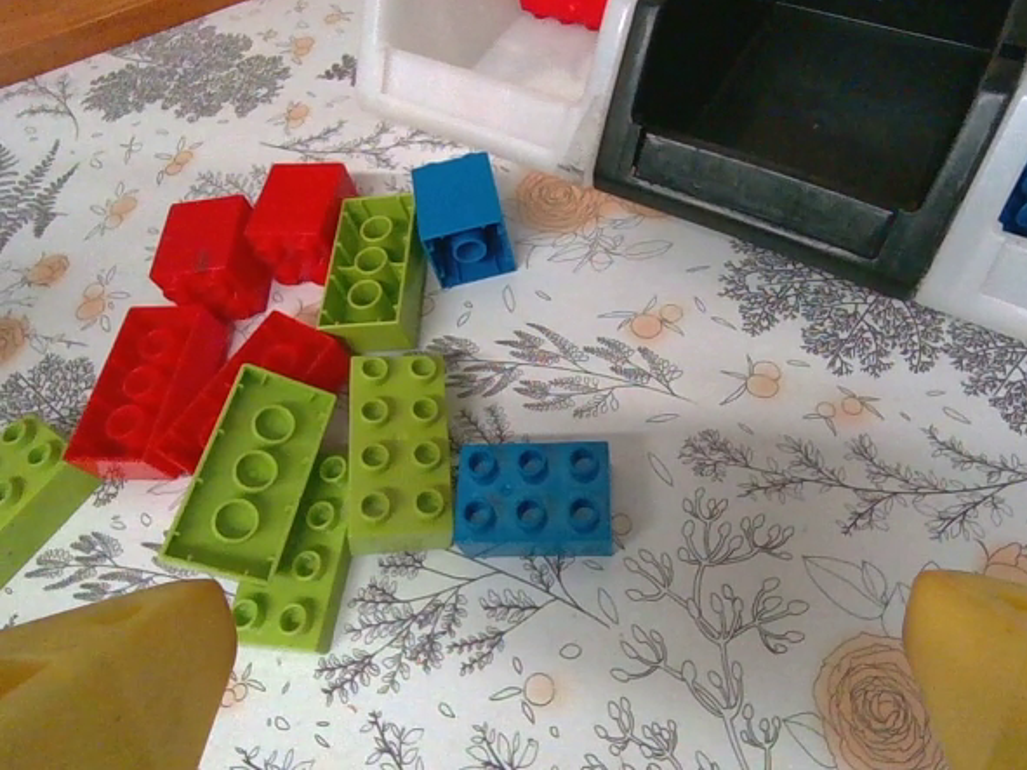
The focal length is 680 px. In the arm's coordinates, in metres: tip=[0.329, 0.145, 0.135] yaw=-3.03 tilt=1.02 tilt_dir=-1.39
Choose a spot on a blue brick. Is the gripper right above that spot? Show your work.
Blue brick: at (530, 499)
Going straight down, the gripper lands at: (619, 704)
Offset right in the picture ≈ -0.022 m
Offset up in the picture ≈ 0.054 m
Picture right, in the arm's axes = (cos(yaw), sin(yaw)) = (cos(-3.03), sin(-3.03)) = (-0.994, -0.111)
Picture up, in the arm's axes = (-sin(yaw), cos(yaw)) = (0.111, -0.994)
Move = offset right × picture right + offset up × picture up = -0.022 × (-0.994, -0.111) + 0.054 × (0.111, -0.994) = (0.028, -0.051) m
New position = tip + move = (0.329, 0.145) + (0.028, -0.051) = (0.357, 0.094) m
Distance to move = √(0.028² + (-0.051)²) = 0.058 m
Lined up (within 0.02 m)? 0.058 ≥ 0.02, so no
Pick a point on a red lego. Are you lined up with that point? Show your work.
Red lego: at (167, 351)
Going straight down, the gripper lands at: (619, 704)
Offset right in the picture ≈ -0.159 m
Offset up in the picture ≈ 0.118 m
Picture right, in the arm's axes = (cos(yaw), sin(yaw)) = (cos(-3.03), sin(-3.03)) = (-0.994, -0.111)
Picture up, in the arm's axes = (-sin(yaw), cos(yaw)) = (0.111, -0.994)
Move = offset right × picture right + offset up × picture up = -0.159 × (-0.994, -0.111) + 0.118 × (0.111, -0.994) = (0.171, -0.100) m
New position = tip + move = (0.329, 0.145) + (0.171, -0.100) = (0.500, 0.045) m
Distance to move = √(0.171² + (-0.100)²) = 0.198 m
Lined up (within 0.02 m)? 0.198 ≥ 0.02, so no
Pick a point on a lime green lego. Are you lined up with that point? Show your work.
Lime green lego: at (233, 522)
Going straight down, the gripper lands at: (619, 704)
Offset right in the picture ≈ -0.112 m
Offset up in the picture ≈ 0.050 m
Picture right, in the arm's axes = (cos(yaw), sin(yaw)) = (cos(-3.03), sin(-3.03)) = (-0.994, -0.111)
Picture up, in the arm's axes = (-sin(yaw), cos(yaw)) = (0.111, -0.994)
Move = offset right × picture right + offset up × picture up = -0.112 × (-0.994, -0.111) + 0.050 × (0.111, -0.994) = (0.117, -0.037) m
New position = tip + move = (0.329, 0.145) + (0.117, -0.037) = (0.446, 0.108) m
Distance to move = √(0.117² + (-0.037)²) = 0.123 m
Lined up (within 0.02 m)? 0.123 ≥ 0.02, so no
